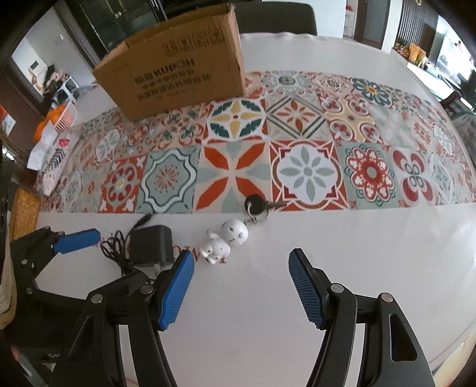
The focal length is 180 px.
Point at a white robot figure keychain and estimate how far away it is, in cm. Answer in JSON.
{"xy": [232, 234], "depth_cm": 16.7}
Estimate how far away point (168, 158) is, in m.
0.244
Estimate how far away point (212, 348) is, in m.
0.153
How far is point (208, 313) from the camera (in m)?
0.168
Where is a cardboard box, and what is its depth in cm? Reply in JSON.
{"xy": [184, 61], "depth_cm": 19.1}
